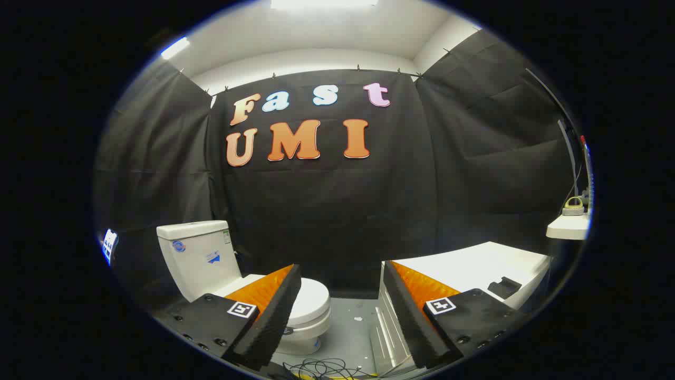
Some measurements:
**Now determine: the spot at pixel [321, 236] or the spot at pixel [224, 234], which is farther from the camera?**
spot at pixel [321, 236]

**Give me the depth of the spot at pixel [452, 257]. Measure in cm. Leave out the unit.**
49.8

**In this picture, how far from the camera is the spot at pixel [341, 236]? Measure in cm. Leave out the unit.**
116.2

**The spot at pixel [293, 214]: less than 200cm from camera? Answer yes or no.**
Yes

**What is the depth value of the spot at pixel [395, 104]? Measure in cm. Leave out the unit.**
111.7

